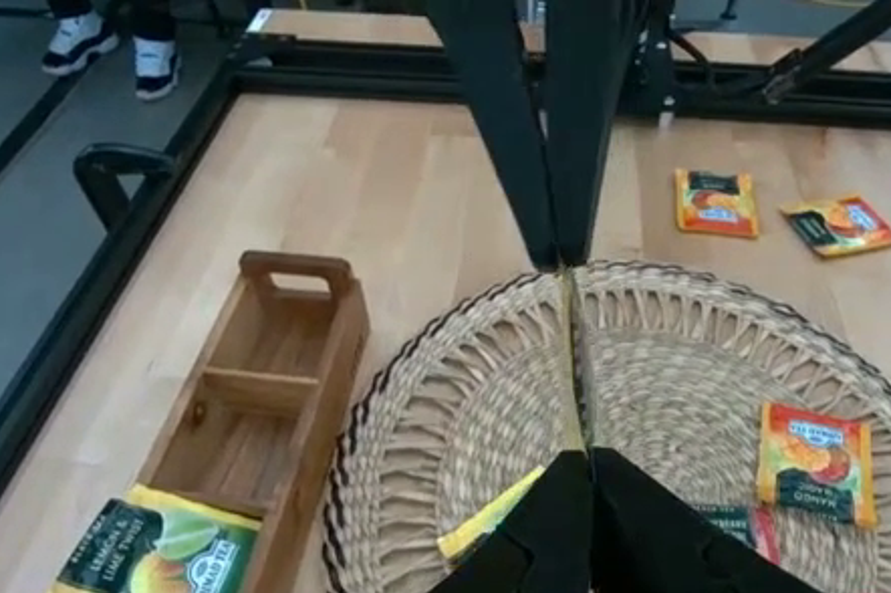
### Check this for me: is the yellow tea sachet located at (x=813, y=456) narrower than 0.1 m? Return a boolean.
True

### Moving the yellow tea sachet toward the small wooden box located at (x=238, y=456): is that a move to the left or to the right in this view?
left

